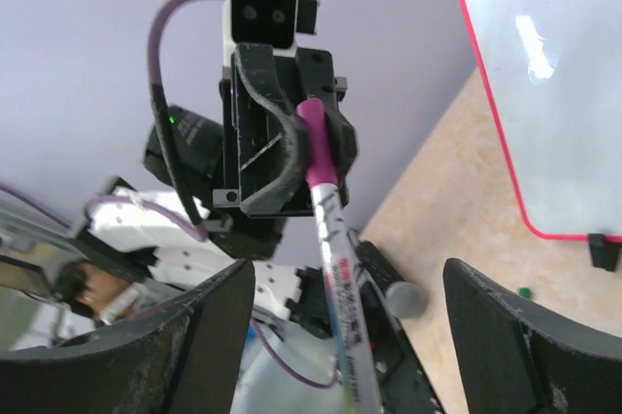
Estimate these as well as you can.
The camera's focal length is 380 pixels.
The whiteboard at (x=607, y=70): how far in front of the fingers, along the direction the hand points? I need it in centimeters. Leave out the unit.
18.5
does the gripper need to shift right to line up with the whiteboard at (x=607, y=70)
yes
